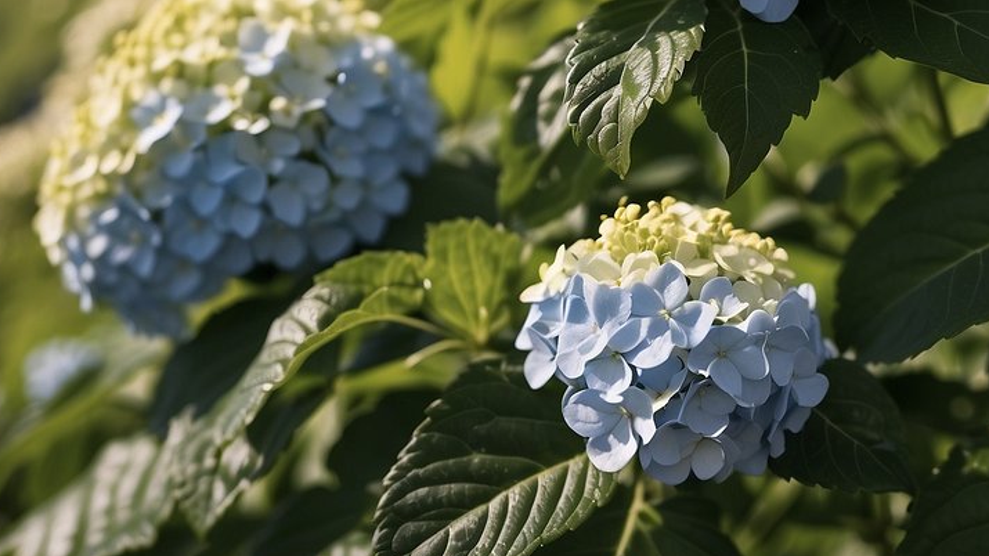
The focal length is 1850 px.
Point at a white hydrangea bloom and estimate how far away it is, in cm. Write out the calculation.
Position in the image: (230, 145)
Edges: (49, 252), (399, 51)
Apparent size = √((399 − 49)² + (252 − 51)²) = 404 px
Physical size ≈ 17.9 cm
Distance = focal length × physical size / apparent size = 1850 × 17.9 / 404 = 82.0 cm
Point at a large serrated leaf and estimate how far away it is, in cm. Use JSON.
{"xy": [968, 20], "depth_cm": 68.1}
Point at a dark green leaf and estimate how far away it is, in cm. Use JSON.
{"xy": [964, 234], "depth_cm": 73.1}
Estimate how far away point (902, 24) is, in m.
0.676
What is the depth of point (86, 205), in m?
0.827
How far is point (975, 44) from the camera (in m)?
0.672
